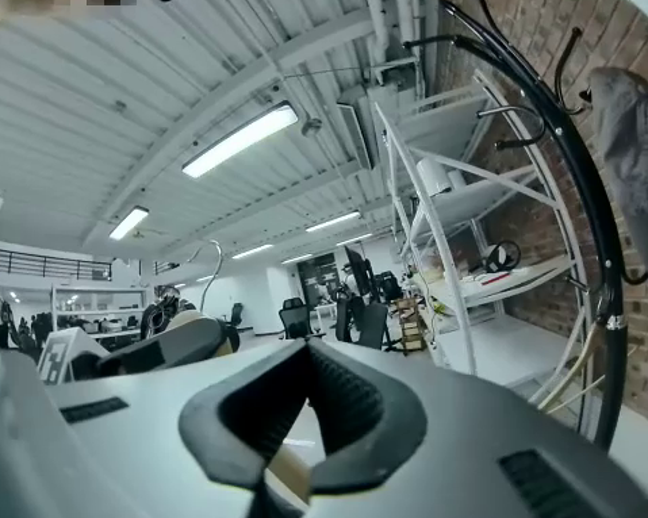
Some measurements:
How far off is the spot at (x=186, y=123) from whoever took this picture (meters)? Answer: 1.35 m
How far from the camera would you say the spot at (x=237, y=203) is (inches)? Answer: 134 in
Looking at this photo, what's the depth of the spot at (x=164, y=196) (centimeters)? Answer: 248 cm
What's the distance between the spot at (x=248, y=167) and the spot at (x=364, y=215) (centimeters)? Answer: 274 cm
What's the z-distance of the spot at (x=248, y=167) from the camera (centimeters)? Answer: 250 cm
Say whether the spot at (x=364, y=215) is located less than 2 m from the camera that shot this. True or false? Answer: false
